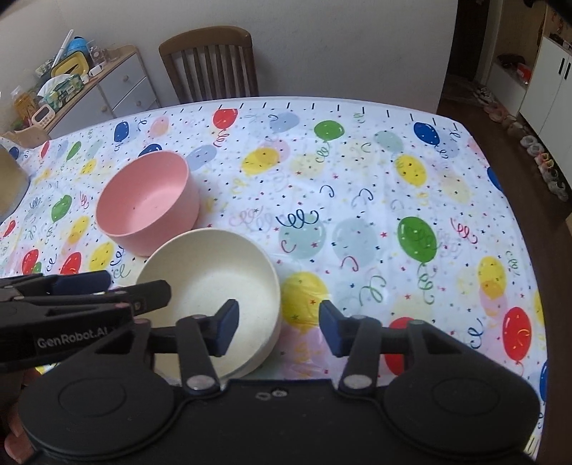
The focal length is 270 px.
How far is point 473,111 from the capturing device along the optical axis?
1.565 meters

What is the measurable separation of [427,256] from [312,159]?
0.552 feet

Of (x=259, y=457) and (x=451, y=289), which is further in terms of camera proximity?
(x=451, y=289)

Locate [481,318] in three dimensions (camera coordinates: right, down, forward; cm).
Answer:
(18.1, 6.7, 18.4)

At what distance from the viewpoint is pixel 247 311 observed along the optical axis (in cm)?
19.9

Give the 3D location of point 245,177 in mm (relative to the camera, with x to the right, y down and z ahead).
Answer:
(-41, -74, 295)

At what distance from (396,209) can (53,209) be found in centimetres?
50.4

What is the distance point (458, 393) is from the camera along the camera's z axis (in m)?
0.045

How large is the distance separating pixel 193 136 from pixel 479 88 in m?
2.736

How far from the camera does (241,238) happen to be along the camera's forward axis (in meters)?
0.179

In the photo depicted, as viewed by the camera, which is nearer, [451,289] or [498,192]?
[451,289]

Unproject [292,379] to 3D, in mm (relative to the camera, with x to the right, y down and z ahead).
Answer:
(9, 102, 182)

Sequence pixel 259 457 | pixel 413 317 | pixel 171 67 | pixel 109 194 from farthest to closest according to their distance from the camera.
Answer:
pixel 171 67
pixel 109 194
pixel 413 317
pixel 259 457

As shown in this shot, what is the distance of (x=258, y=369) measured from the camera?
188 millimetres

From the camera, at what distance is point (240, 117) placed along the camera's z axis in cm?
35.7

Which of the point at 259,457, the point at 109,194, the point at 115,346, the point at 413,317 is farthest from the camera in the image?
the point at 109,194

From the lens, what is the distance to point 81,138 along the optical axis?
0.413 metres

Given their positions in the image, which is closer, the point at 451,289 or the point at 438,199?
the point at 451,289

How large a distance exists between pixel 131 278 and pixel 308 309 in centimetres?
17.9

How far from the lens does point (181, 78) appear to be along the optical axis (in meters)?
0.936

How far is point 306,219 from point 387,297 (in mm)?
106

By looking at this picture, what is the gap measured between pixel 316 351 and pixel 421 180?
219 millimetres

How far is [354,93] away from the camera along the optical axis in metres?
0.948
